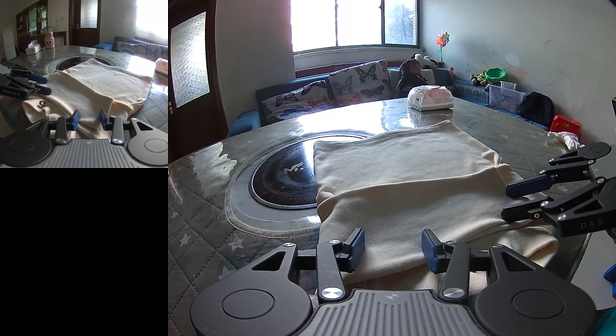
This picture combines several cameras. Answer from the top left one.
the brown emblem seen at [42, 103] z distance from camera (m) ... 0.18
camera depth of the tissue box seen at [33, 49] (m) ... 0.60
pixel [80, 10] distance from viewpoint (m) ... 2.03
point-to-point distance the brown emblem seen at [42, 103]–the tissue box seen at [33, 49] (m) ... 0.58
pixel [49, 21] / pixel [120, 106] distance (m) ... 3.05
